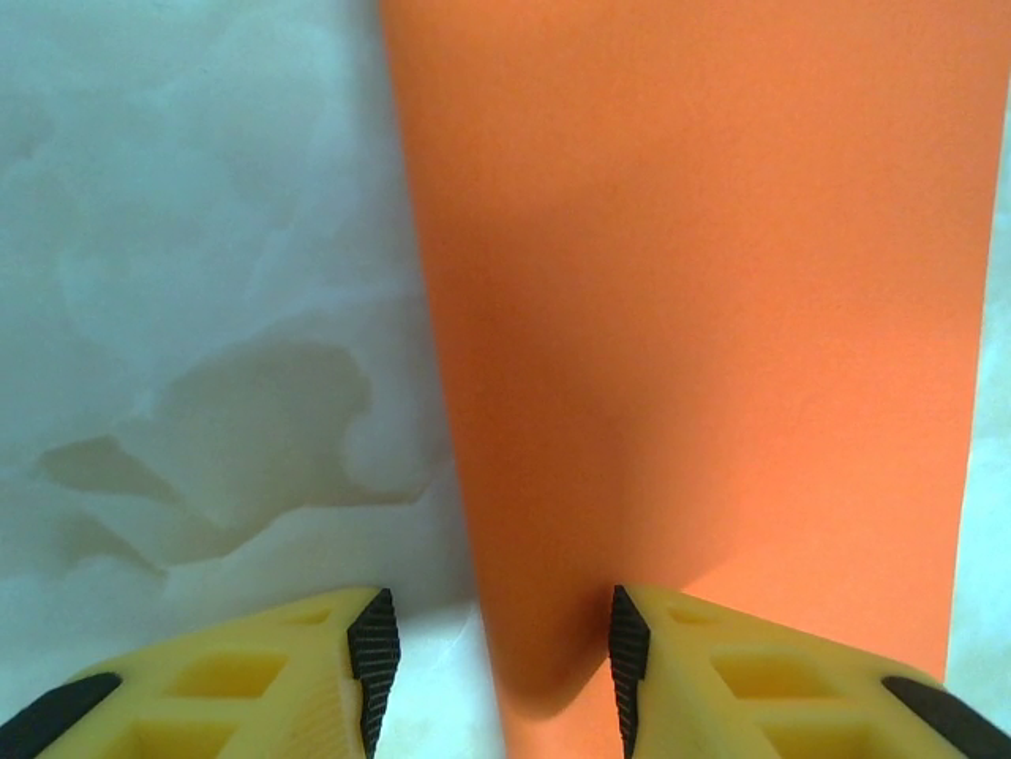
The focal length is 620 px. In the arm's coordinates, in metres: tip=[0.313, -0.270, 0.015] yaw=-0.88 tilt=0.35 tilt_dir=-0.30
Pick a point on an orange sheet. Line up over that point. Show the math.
Orange sheet: pixel (703, 217)
Going straight down, the gripper lands at: (497, 606)
Gap right in the image ≈ 0.029 m
Gap up in the image ≈ 0.058 m
Image right, in the arm's axes = (cos(yaw), sin(yaw)) = (cos(-0.88), sin(-0.88)) = (0.637, -0.771)
Image up, in the arm's axes = (-sin(yaw), cos(yaw)) = (0.771, 0.637)
Move = gap right × image right + gap up × image up = 0.029 × (0.637, -0.771) + 0.058 × (0.771, 0.637) = (0.063, 0.015) m
Goal = tip + move = (0.313, -0.270) + (0.063, 0.015) = (0.376, -0.255) m
Length of the move = √(0.063² + 0.015²) = 0.065 m
Lined up before moving (within 0.02 m)? 0.065 ≥ 0.02, so no
